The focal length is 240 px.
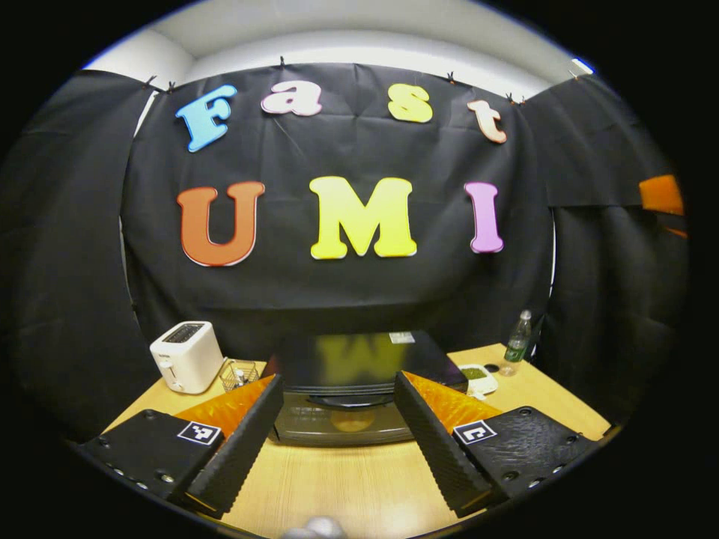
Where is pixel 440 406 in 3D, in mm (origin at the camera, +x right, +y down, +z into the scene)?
(41, 74, 92)

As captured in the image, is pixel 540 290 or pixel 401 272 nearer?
pixel 401 272

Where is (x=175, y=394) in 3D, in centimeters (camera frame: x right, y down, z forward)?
(-44.2, 35.0, 37.1)

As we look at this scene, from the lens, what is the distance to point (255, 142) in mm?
607

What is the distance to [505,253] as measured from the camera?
2.486ft

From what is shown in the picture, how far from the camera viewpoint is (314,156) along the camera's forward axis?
65.2 centimetres

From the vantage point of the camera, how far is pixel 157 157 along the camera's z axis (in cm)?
50.4

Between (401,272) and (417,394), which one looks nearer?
(417,394)

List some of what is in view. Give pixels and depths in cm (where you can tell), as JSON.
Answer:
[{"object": "bottle", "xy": [517, 343], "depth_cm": 47.4}, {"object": "white toaster", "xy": [186, 356], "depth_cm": 38.2}, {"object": "electric oven", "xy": [353, 389], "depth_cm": 27.9}, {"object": "wooden table", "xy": [353, 486]}]

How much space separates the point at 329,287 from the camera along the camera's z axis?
2.196ft

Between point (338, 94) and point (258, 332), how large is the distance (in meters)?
0.954

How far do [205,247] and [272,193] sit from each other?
0.272m

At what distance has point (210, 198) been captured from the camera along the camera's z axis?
59.0 cm

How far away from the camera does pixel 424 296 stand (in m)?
0.715

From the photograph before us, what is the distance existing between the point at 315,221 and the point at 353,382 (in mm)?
511

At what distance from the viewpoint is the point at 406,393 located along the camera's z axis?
0.116 m

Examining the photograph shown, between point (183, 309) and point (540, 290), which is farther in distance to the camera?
point (540, 290)

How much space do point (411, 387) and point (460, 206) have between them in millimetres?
750
